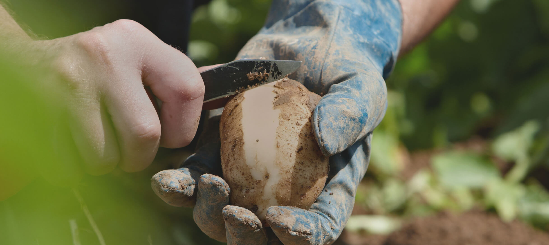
I'd like to know the width of the potato @ (272, 147). Roughly is fine. 6 cm
Jaw opening for the knife @ (238, 77)? Roughly is fine. 2 cm
What's the real length of the potato @ (272, 147), longest dimension? Roughly is fine. 9 cm
From where this photo was taken, how far away is the knife @ (238, 77)? Roughly is fine. 32 cm
So how far away from us is the potato @ (272, 147) in this picture? Roughly is fine. 30 cm
